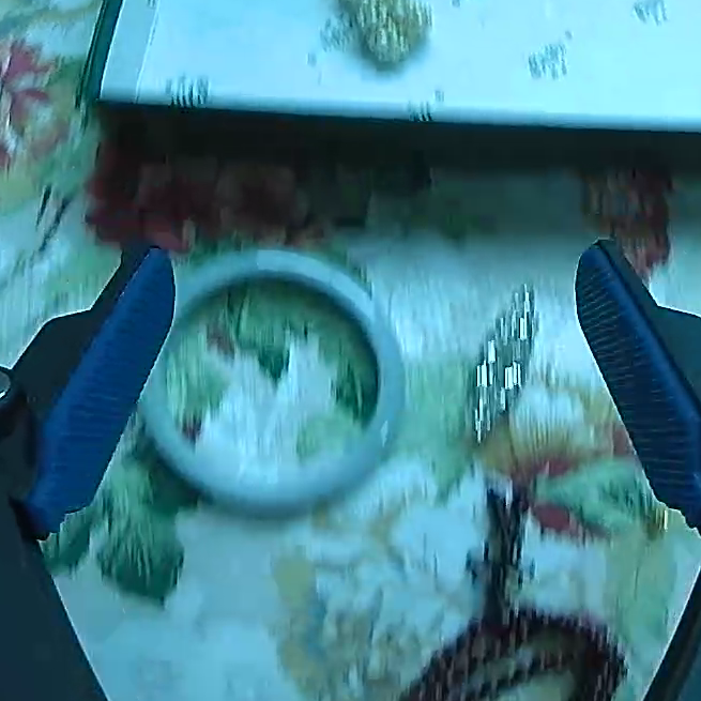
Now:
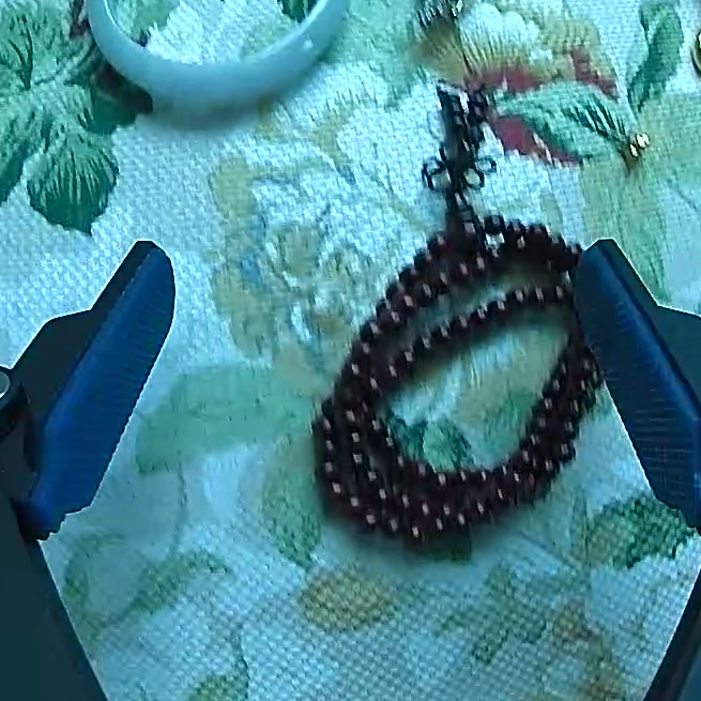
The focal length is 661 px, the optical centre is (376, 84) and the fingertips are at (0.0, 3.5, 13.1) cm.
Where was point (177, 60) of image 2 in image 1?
[233, 460]
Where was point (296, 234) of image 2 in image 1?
[352, 618]
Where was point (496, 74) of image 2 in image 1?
[539, 462]
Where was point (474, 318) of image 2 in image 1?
[503, 681]
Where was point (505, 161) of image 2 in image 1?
[541, 544]
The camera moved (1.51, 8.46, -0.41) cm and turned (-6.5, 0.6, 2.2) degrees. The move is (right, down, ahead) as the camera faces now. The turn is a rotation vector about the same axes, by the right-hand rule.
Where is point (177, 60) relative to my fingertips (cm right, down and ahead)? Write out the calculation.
Same point in image 1: (233, 460)
Lens distortion: too large to triangulate
Depth by eye ≈ 15.3 cm
Right of the camera ≈ -4.8 cm
Down from the camera ≈ -0.6 cm
From the fingertips = (right, down, depth) − fingertips = (-4.8, -0.6, 15.3) − (0.0, 3.5, 13.1) = (-4.8, -4.1, 2.2) cm
Between the fingers? no
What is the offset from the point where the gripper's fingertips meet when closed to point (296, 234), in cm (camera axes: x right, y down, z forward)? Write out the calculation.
Same point in image 1: (352, 618)
Lens distortion: too large to triangulate
Depth by eye ≈ 14.3 cm
Right of the camera = (x − centre x) × depth ÷ focal length = (296 − 376) × 14.3 ÷ 661 = -1.7 cm
Down from the camera = (y − centre y) × depth ÷ focal length = (234 − 84) × 14.3 ÷ 661 = 3.2 cm
From the fingertips = (right, down, depth) − fingertips = (-1.7, 3.2, 14.3) − (0.0, 3.5, 13.1) = (-1.7, -0.3, 1.2) cm
Between the fingers? maybe
